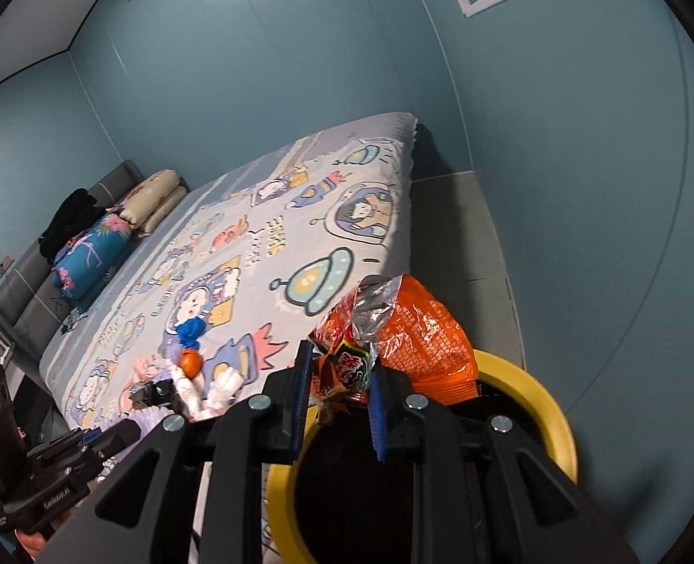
point (558, 240) distance from viewpoint = 15.1 inches.
distance from camera to point (530, 254) = 23.1 inches.
camera-to-point (449, 104) distance = 49.2 inches.
dist point (267, 97) to point (530, 254) = 63.5 inches.
point (267, 97) depth = 55.3 inches.
3D distance between point (558, 240) and point (484, 180) = 35.7 inches.
camera depth of point (484, 180) = 45.3 inches.
point (254, 260) depth from viewpoint = 26.3 inches.
